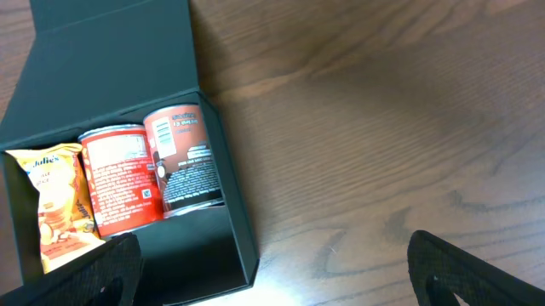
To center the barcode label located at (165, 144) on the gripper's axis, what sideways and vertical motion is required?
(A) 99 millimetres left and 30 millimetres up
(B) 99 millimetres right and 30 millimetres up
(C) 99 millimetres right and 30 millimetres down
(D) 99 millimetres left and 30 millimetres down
D
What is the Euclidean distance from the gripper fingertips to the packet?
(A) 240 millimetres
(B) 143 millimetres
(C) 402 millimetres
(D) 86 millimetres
A
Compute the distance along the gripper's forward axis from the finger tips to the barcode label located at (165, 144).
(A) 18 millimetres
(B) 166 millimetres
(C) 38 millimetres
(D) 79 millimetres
B
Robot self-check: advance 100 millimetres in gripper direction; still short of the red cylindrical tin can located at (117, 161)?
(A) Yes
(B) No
A
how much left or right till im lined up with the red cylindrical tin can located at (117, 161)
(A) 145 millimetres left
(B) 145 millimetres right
A
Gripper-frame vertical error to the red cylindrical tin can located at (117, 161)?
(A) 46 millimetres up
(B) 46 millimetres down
B
